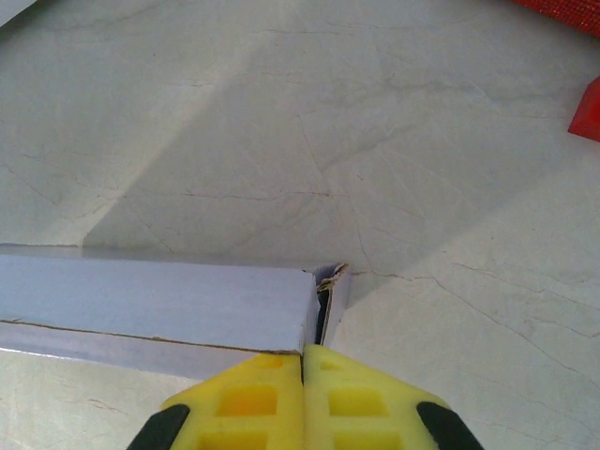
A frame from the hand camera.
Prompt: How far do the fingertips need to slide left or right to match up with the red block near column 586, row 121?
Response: right: 15.9 cm

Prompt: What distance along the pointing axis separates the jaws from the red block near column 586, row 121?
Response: around 14.1 cm

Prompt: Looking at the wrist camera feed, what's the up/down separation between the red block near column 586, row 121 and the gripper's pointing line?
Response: up: 3.5 cm

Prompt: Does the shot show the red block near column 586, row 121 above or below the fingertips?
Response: above

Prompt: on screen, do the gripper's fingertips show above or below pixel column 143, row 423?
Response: above

